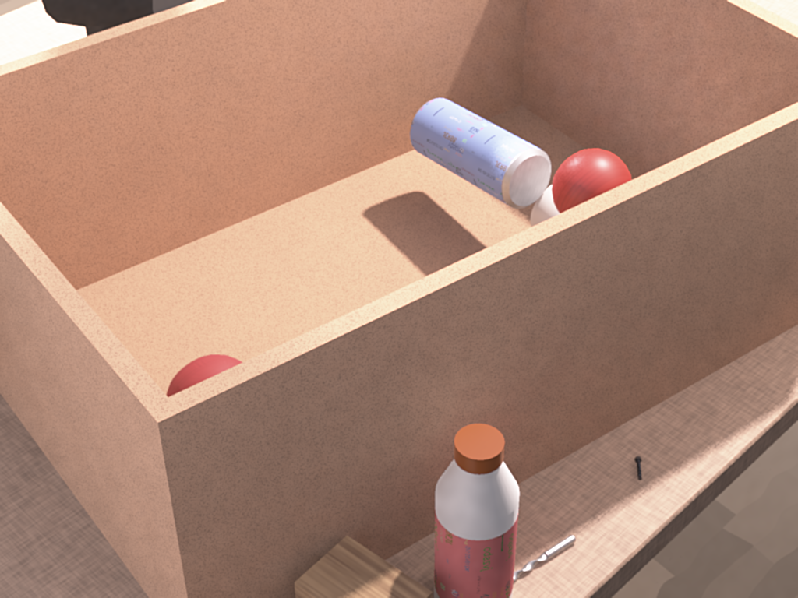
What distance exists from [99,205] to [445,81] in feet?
1.166

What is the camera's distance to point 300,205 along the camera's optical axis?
126.4cm

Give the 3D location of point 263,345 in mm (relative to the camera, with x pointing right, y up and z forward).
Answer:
(-109, -37, 1120)

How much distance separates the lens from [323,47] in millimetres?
1197

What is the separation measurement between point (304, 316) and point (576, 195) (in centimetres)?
24.4

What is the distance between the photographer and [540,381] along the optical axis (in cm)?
95.3

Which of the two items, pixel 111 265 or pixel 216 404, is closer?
pixel 216 404

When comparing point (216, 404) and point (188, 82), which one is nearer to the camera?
point (216, 404)

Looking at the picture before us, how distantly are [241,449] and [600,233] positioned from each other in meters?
0.274

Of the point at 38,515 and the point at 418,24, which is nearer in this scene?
the point at 38,515

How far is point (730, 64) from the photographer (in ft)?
3.696

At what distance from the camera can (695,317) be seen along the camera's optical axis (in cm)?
103.3

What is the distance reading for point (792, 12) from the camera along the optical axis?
1.535 m

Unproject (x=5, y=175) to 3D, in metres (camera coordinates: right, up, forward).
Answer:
(-0.302, 0.095, 1.073)

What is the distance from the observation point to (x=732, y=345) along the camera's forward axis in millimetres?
1091

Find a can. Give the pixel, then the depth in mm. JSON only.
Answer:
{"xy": [481, 153], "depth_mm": 1157}

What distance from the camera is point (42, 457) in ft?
3.388

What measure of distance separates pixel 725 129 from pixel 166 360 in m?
0.496
